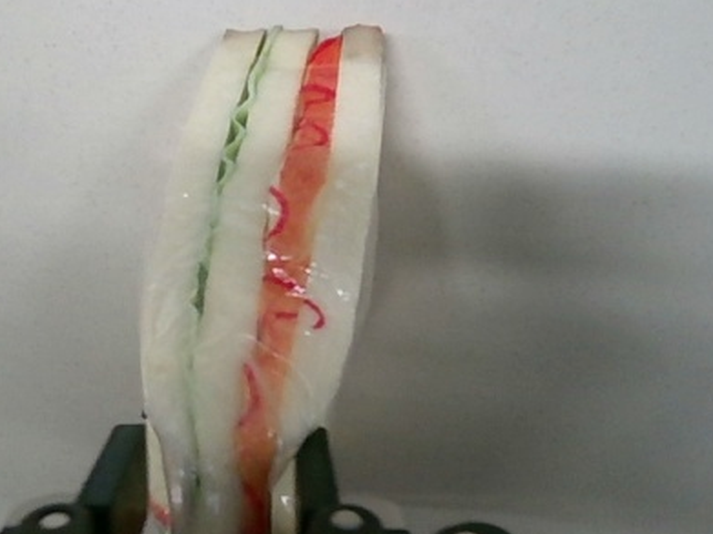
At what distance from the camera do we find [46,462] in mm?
251

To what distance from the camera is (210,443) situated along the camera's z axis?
0.478ft

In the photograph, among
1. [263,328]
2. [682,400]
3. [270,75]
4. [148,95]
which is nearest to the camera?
[263,328]

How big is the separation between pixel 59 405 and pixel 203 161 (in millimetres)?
124

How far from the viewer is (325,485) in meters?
0.133

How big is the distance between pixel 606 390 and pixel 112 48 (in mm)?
185

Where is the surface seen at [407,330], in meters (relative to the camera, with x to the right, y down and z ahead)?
(0.015, 0.020, 0.228)

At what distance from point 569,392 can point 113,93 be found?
0.556 feet

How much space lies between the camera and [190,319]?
0.502ft

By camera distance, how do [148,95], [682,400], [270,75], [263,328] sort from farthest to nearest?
1. [682,400]
2. [148,95]
3. [270,75]
4. [263,328]

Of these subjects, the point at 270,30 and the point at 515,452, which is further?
the point at 515,452

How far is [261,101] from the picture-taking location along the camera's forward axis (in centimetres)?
18.2

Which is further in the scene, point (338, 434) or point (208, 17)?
point (338, 434)

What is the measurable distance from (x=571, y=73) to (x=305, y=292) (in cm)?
10.3

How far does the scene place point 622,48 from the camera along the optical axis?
0.199 meters

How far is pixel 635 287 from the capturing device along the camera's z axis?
220 mm

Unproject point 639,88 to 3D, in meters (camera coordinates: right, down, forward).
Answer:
(0.077, -0.049, 0.202)

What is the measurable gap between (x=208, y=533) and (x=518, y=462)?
127mm

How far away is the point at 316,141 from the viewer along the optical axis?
0.175 meters

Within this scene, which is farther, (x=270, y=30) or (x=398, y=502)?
(x=398, y=502)

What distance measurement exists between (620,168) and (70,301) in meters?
0.177

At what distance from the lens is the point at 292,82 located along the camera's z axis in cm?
18.5

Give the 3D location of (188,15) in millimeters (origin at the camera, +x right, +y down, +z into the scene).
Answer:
(-49, -74, 200)
